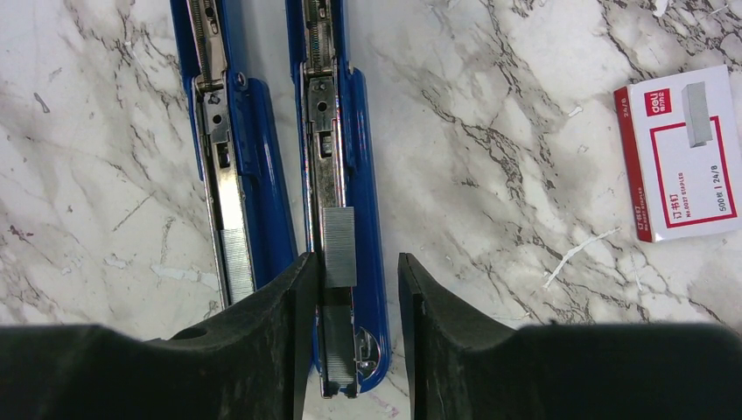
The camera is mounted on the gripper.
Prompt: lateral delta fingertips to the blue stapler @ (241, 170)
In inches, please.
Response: Left by 2.0 inches

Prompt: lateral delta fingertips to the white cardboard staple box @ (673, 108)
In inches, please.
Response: Right by 5.1 inches

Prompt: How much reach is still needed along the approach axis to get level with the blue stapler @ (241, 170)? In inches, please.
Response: 1.3 inches

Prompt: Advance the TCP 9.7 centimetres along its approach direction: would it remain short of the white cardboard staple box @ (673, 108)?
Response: No

